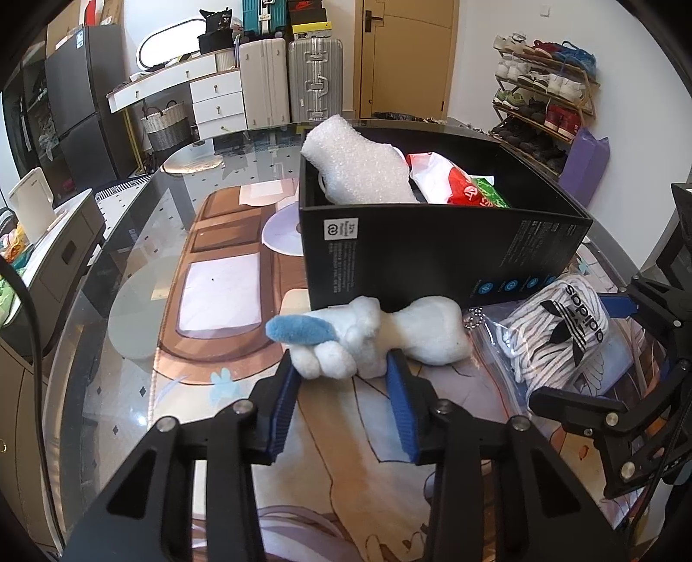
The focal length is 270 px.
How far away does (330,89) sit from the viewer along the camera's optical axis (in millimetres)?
1379

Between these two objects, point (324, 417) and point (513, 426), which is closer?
point (513, 426)

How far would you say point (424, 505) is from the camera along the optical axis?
8.4 cm

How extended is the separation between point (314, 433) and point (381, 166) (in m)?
0.13

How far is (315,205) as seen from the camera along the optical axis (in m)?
0.11

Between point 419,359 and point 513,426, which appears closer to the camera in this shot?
point 513,426

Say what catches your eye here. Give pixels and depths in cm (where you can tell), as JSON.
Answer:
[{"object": "shoe rack", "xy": [545, 100]}, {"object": "printed mat", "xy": [225, 281], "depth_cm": 16.7}, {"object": "glass table", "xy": [129, 241]}, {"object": "white plush toy", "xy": [381, 335], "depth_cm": 11.5}, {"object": "black box", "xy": [440, 255], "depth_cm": 11.4}]

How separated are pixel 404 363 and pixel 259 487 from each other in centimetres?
8.7

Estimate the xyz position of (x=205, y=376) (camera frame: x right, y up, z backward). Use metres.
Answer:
(-0.075, -0.048, -0.123)

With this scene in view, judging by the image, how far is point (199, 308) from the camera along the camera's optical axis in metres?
0.15

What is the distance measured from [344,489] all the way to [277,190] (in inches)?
9.88

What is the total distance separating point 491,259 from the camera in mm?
119

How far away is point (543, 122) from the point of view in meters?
0.95

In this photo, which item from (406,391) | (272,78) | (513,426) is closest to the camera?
(513,426)

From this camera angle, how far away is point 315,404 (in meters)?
0.12

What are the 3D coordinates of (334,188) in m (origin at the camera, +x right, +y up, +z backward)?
(-0.005, 0.044, -0.112)

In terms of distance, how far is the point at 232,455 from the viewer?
0.181 feet

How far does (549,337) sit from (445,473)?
0.11m
